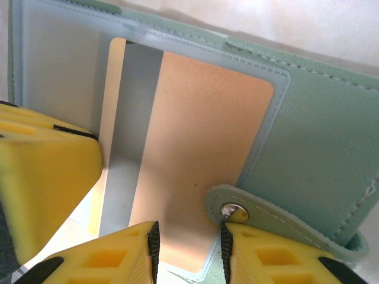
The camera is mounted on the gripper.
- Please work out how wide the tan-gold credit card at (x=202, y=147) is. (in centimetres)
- 3.8 cm
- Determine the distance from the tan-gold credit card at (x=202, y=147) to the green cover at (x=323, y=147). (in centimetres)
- 3.8 cm
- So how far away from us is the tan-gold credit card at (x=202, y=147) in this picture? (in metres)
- 0.083 m
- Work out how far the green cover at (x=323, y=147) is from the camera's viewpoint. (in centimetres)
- 6.9 cm
